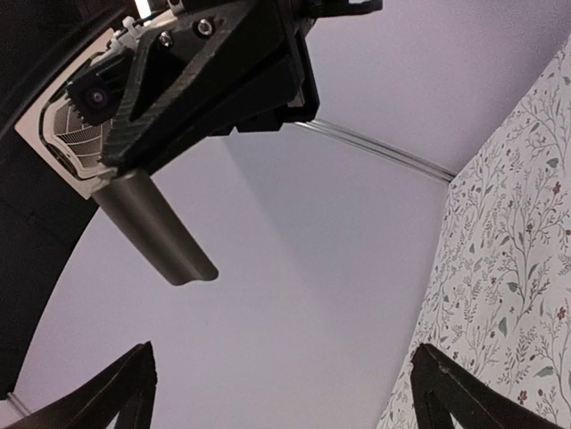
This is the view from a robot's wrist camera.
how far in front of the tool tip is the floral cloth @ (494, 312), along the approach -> ~206 millimeters.
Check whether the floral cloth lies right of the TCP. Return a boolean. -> True
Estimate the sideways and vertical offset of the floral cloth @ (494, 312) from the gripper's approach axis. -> Right by 321 millimeters and down by 211 millimeters.
